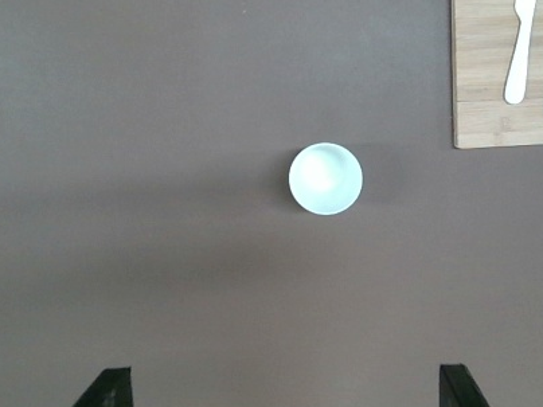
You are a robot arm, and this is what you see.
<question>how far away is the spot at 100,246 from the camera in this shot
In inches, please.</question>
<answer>25.9 inches.</answer>
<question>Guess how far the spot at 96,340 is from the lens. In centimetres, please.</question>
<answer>68.3 centimetres.</answer>
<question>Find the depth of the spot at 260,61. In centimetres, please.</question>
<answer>60.3 centimetres.</answer>
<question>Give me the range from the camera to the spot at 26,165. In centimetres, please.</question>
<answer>64.5 centimetres.</answer>
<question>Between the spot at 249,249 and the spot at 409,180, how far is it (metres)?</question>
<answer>0.212 metres.</answer>
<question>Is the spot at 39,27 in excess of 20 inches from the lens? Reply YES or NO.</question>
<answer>YES.</answer>
